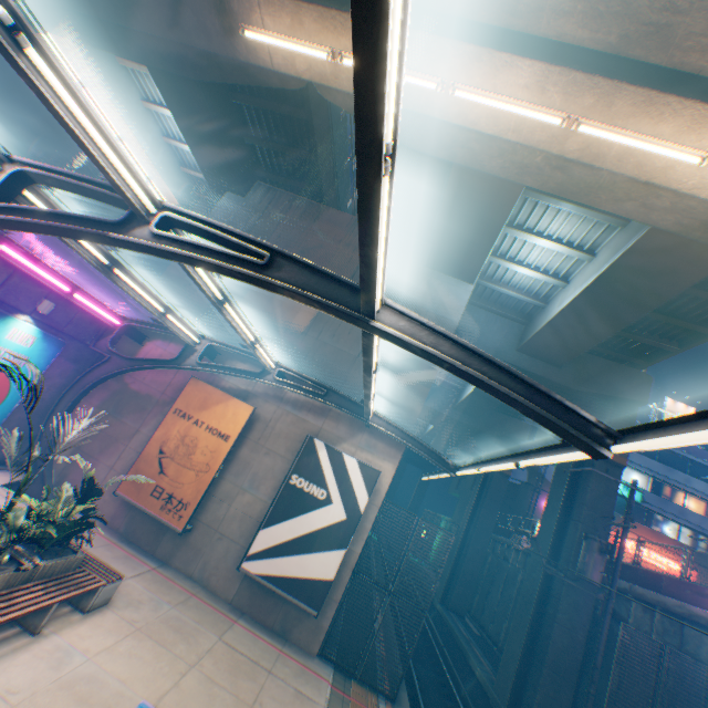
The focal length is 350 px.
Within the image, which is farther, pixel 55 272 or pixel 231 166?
pixel 231 166

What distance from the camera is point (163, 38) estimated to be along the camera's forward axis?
9148 mm

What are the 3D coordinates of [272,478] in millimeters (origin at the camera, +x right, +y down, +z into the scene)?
(-2808, 4298, 12227)

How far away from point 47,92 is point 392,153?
371 centimetres

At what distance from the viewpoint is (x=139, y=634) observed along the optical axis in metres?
7.73

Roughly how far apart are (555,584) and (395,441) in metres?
9.74

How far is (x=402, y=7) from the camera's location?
5.69 feet

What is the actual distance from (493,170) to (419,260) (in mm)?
6310

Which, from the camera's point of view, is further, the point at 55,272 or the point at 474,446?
the point at 474,446

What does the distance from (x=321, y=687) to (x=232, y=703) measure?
2.97m

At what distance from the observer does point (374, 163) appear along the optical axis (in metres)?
2.33

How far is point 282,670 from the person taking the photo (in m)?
9.00

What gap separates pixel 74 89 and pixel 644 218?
10.7 meters

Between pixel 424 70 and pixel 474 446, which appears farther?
pixel 474 446

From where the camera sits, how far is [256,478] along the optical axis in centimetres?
1225

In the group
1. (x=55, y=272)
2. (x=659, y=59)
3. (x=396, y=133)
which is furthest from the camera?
(x=55, y=272)

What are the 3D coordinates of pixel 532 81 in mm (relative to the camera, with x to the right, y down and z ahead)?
(3221, -4917, 6383)

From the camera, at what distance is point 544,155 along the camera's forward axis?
26.3ft

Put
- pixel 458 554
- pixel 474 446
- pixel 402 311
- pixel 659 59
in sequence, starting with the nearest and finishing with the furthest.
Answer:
pixel 402 311
pixel 659 59
pixel 458 554
pixel 474 446

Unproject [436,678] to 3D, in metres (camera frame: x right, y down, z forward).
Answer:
(3.85, 15.15, 16.52)

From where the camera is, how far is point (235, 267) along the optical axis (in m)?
4.79

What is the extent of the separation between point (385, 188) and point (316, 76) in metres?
7.62

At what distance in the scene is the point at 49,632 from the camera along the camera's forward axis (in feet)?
21.7
